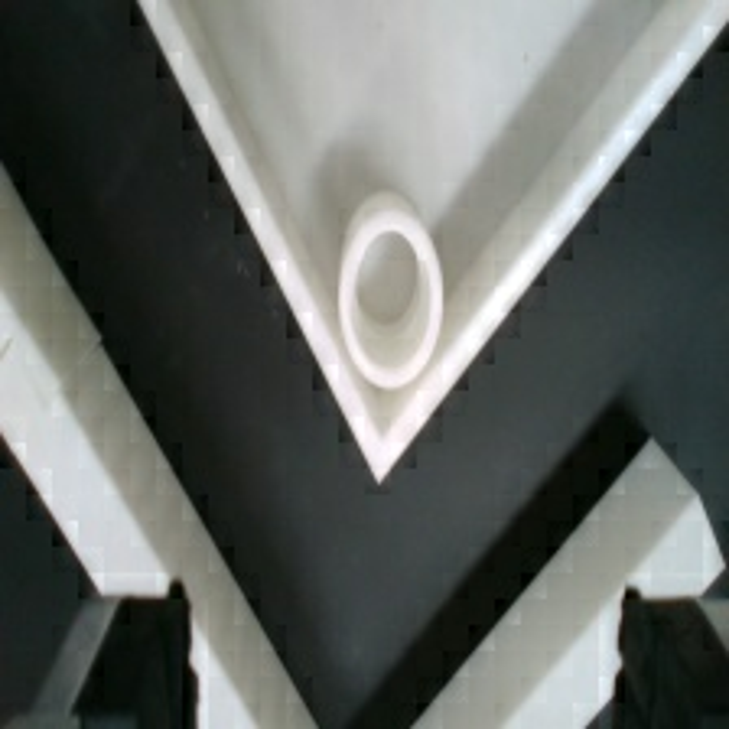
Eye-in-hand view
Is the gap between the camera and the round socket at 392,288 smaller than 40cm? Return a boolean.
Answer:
True
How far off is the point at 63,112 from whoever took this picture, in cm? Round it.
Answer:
17cm.
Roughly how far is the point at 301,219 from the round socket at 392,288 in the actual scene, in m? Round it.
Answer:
0.03m.
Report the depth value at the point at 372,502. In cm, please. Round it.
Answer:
20cm.
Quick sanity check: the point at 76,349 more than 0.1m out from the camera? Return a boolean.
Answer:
True
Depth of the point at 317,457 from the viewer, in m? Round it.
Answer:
0.20m.
